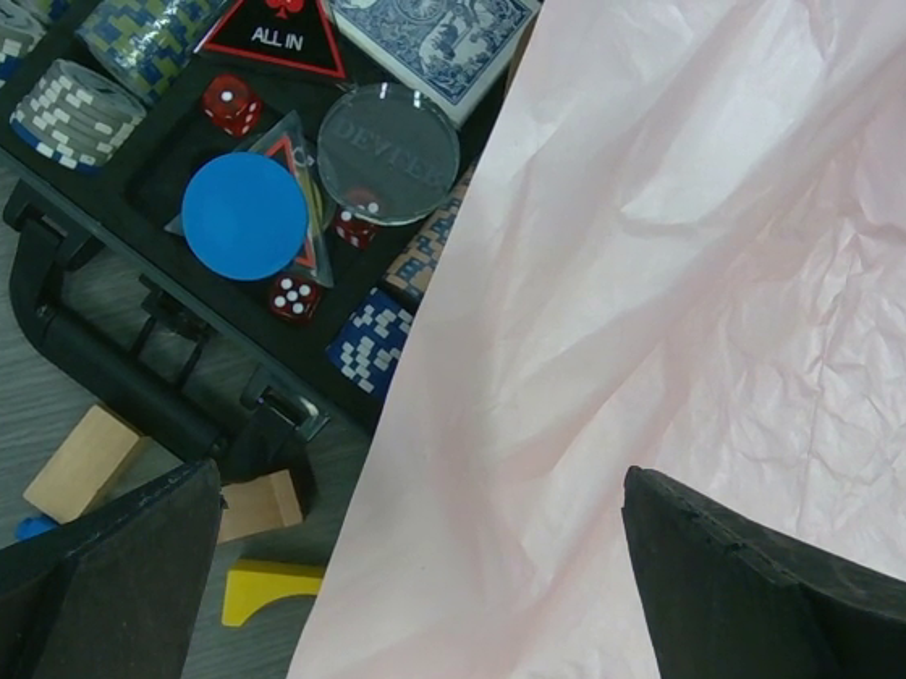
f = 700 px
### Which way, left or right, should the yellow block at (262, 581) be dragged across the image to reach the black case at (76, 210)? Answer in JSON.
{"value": "left"}

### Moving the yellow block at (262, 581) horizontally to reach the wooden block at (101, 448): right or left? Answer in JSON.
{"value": "left"}

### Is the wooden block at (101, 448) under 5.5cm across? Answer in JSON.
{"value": true}

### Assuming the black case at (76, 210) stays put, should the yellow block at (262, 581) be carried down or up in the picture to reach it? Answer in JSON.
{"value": "up"}

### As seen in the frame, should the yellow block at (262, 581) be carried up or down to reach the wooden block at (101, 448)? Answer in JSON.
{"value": "up"}

